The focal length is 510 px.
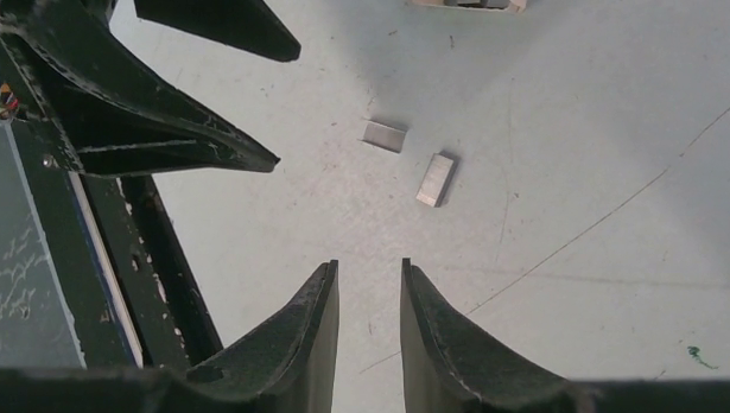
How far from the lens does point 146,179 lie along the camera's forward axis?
413 millimetres

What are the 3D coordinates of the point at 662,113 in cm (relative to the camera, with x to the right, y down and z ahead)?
(12.9, -4.0, 21.8)

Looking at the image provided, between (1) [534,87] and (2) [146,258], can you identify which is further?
(2) [146,258]

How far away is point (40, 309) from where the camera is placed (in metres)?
0.477

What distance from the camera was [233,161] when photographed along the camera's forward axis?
22.6 centimetres

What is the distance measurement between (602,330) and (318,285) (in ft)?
0.532

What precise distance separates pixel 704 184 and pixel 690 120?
2.8 cm

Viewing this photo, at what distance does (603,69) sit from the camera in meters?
0.231

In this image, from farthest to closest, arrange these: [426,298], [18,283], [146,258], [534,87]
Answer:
[18,283] → [146,258] → [534,87] → [426,298]

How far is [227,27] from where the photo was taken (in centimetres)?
24.2

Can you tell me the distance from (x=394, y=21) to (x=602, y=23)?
0.111 m

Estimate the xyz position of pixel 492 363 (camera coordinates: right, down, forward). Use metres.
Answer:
(0.020, 0.024, 0.078)

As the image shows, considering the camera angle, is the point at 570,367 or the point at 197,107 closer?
the point at 197,107

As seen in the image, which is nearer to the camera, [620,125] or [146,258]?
[620,125]

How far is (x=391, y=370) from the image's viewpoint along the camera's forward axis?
0.284m

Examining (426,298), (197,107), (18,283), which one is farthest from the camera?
(18,283)

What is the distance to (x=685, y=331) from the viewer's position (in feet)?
0.690

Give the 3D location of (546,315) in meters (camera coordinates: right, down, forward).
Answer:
(0.086, 0.052, 0.241)

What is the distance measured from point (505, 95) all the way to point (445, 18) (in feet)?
0.183

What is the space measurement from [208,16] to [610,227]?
0.206 m

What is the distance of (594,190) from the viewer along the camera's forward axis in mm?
232

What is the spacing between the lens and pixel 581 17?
0.778ft

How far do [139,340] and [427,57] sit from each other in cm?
30.7
